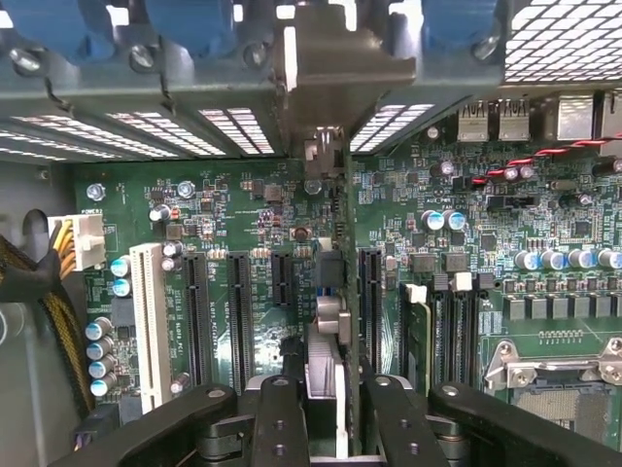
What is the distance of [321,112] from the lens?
90 millimetres

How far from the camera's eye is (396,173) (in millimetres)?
180

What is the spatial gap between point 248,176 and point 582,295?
17.2cm

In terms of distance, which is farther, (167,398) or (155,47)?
(167,398)

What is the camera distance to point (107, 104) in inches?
2.97

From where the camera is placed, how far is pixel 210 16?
2.24 inches

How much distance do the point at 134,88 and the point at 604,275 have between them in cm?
21.8

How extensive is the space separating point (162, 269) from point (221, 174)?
5.2cm

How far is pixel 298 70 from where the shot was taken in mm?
68

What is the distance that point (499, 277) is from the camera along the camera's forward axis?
18.5 cm

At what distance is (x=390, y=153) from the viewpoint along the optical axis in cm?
17.7

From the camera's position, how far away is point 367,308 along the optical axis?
17.8cm

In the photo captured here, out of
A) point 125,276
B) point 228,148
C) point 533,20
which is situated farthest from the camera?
point 125,276

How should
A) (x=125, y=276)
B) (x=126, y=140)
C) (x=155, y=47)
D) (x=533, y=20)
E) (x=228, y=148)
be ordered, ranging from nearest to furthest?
(x=155, y=47), (x=533, y=20), (x=126, y=140), (x=228, y=148), (x=125, y=276)

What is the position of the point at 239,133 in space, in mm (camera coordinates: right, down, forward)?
(-21, -32, 116)

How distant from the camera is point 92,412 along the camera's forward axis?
183 mm

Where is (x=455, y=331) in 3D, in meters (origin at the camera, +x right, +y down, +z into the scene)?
(0.070, 0.045, 0.185)

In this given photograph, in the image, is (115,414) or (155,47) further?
(115,414)

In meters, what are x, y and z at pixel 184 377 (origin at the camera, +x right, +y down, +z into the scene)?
(-0.061, 0.067, 0.184)

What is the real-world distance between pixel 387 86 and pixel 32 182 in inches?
6.21

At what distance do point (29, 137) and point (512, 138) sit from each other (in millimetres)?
176

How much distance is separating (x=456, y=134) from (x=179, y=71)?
132 mm

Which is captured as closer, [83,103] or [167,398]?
[83,103]
